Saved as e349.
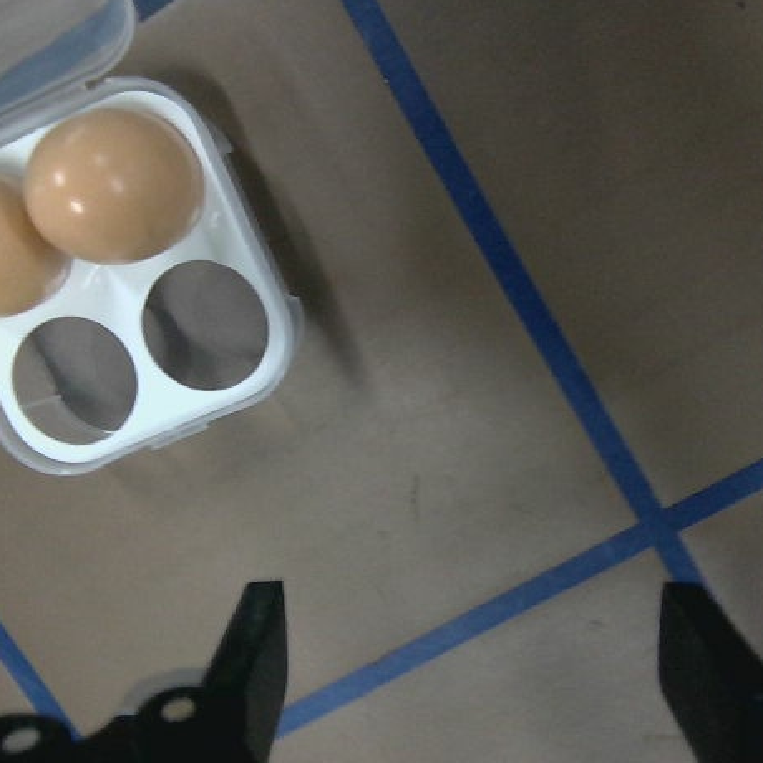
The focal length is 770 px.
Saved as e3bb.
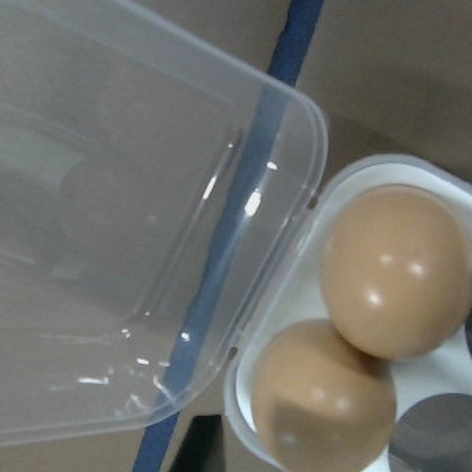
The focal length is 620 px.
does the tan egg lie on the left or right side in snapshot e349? left
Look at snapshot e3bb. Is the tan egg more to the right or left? right
